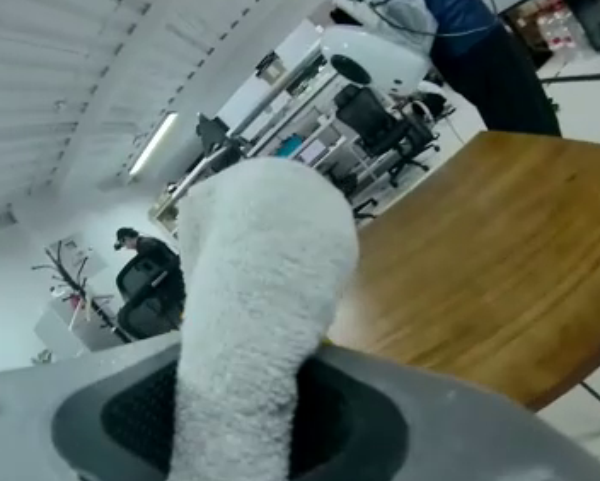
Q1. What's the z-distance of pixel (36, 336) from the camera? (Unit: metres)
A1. 1.6 m

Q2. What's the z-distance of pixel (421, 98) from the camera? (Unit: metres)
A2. 3.1 m

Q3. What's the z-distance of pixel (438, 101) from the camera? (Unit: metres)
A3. 3.1 m

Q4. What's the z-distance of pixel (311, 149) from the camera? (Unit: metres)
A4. 3.2 m

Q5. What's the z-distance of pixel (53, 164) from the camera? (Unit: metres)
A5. 2.1 m

